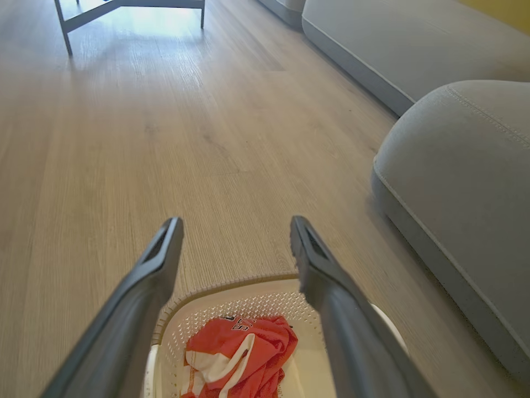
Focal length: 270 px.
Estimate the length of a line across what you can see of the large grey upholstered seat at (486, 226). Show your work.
Actual size ≈ 48.2 cm
Edge pixels: (486, 81), (486, 342)
Size in pixels = 342 − 81 = 261 px
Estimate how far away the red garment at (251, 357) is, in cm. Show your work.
Actual size ≈ 15.9 cm
Edge pixels: (185, 357), (289, 357)
Size in pixels = 289 − 185 = 104 px
Depth = focal length × actual size ÷ size in pixels = 270 × 15.9 ÷ 104 = 41.3 cm
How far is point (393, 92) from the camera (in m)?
1.035
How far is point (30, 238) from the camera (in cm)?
53.6
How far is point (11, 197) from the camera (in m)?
0.593
